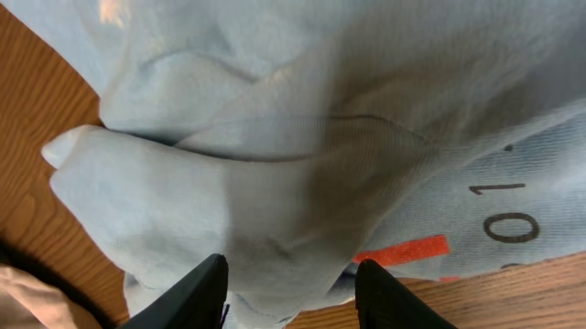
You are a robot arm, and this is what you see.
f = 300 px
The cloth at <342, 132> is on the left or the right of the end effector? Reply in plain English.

My answer: right.

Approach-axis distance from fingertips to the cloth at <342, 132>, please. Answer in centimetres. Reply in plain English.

About 2.8 centimeters along the axis.

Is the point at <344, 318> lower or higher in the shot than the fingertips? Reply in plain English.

In the shot, the point at <344, 318> appears lower than the fingertips.

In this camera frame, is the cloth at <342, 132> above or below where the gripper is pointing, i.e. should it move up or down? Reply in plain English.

Up, in the image.

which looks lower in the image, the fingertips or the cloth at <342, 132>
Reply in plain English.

In the image, the fingertips appear lower than the cloth at <342, 132>.

